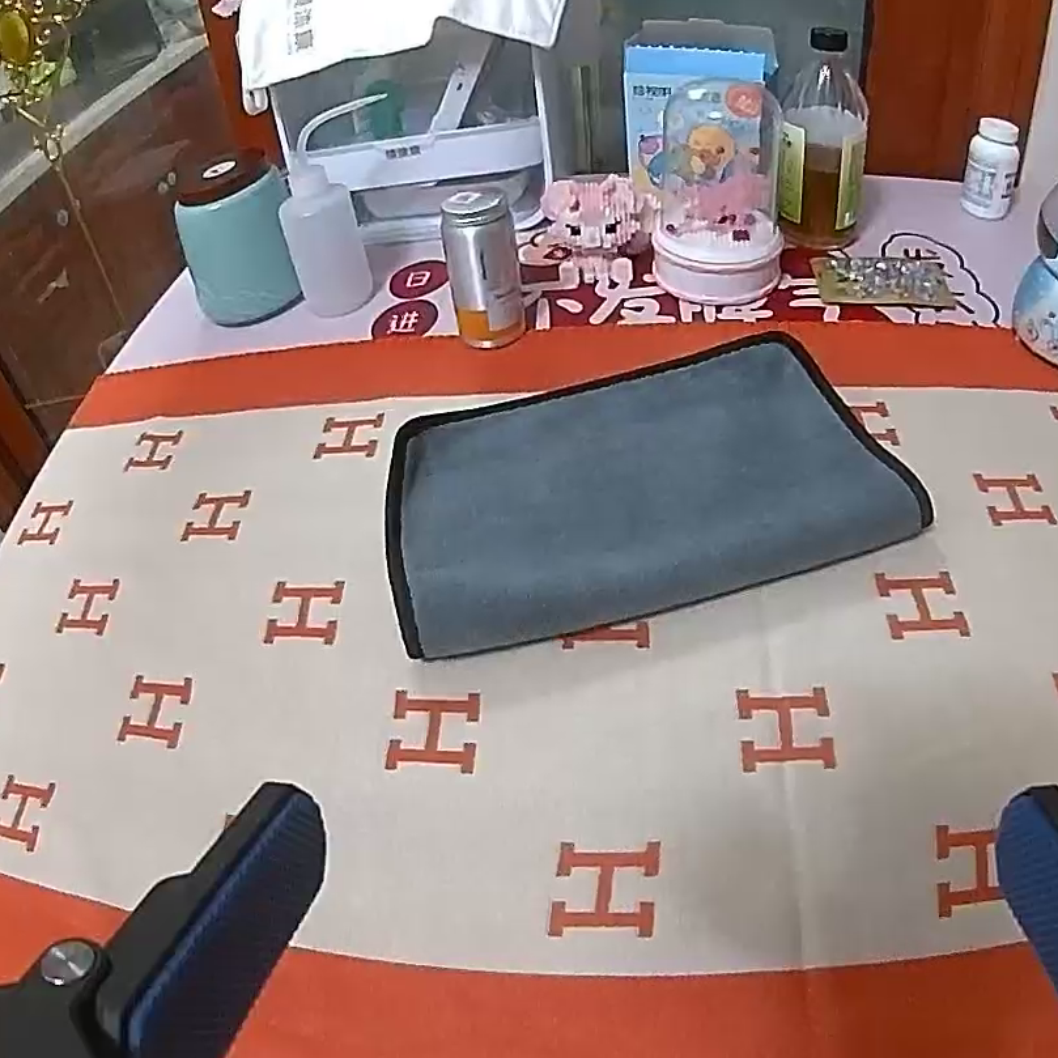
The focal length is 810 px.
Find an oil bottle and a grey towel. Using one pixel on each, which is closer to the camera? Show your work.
Oil bottle: pixel (821, 144), depth ~ 59.2 cm
Grey towel: pixel (645, 497), depth ~ 46.7 cm
Comparison: 46.7 < 59.2
Answer: grey towel
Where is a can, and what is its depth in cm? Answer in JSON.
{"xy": [481, 268], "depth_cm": 53.8}
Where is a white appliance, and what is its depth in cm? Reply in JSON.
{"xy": [429, 72], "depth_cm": 57.7}
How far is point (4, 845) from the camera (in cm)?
33.6
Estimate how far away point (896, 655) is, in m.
0.41
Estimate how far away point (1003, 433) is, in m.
0.52
